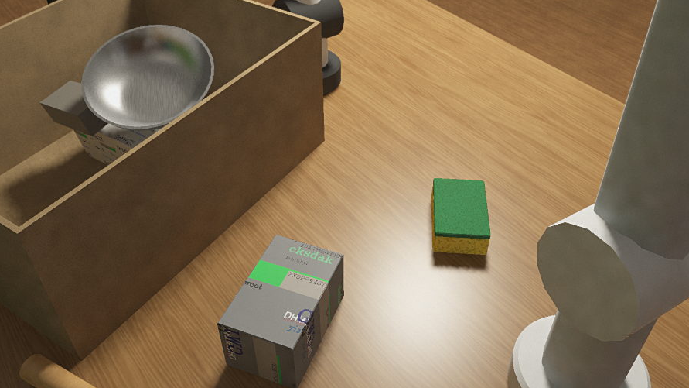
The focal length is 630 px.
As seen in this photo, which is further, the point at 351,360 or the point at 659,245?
the point at 351,360

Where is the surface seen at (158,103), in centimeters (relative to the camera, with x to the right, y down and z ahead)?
(-20.6, -10.0, 69.8)

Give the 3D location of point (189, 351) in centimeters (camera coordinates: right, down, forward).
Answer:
(-14.6, 14.8, 59.6)

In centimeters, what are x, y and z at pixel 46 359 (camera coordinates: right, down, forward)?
(-26.7, 14.8, 56.4)

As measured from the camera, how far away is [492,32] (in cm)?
241.5

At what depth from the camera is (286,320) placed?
1.785 ft

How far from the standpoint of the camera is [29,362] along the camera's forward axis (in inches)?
21.95

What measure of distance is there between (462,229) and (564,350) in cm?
19.6

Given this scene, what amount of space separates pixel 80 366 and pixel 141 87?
30.6 centimetres

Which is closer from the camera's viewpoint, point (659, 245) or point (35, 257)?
point (659, 245)

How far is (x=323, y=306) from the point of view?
1.901ft

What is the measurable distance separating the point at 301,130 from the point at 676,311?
0.45 metres

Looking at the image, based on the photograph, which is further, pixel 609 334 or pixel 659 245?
pixel 609 334

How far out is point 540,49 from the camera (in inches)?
91.11

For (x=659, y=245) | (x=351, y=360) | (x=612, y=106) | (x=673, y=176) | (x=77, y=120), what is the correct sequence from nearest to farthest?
(x=673, y=176) → (x=659, y=245) → (x=351, y=360) → (x=77, y=120) → (x=612, y=106)

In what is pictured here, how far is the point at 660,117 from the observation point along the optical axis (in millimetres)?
348

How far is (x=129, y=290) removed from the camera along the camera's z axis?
0.61m

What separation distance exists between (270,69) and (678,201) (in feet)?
1.41

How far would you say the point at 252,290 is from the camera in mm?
568

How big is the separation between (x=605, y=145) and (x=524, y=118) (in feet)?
0.37

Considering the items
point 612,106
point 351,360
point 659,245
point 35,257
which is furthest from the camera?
point 612,106

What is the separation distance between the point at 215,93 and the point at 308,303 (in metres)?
0.22

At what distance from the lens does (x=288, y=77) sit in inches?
27.79
